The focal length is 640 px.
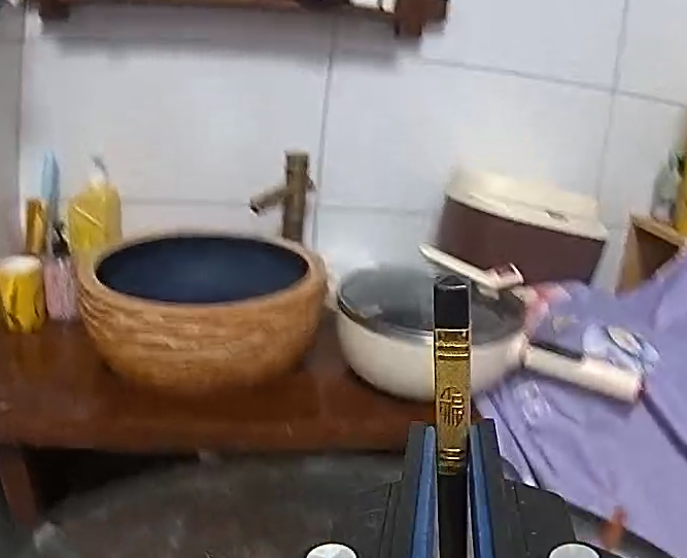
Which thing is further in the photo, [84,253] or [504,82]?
[504,82]

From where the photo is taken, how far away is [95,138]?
110.2cm

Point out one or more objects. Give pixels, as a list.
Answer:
- gold band (454,408)

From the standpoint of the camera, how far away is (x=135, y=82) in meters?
1.08

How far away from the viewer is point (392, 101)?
115.9cm

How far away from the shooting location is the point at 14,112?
1034 millimetres

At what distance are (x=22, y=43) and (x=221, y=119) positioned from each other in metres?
0.42

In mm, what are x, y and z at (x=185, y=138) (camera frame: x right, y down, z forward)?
(-297, -256, 1128)

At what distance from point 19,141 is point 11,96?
0.324ft

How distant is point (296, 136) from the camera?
45.53 inches

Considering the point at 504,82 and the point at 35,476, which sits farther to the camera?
the point at 504,82

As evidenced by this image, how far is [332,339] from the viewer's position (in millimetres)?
1072

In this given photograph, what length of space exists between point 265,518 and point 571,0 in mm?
1094

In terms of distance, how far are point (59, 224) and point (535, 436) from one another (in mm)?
890

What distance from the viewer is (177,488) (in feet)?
2.22

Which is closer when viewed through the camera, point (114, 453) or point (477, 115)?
point (114, 453)

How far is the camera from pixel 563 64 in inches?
46.19

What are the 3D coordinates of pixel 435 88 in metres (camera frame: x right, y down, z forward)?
(0.168, -0.365, 1.161)
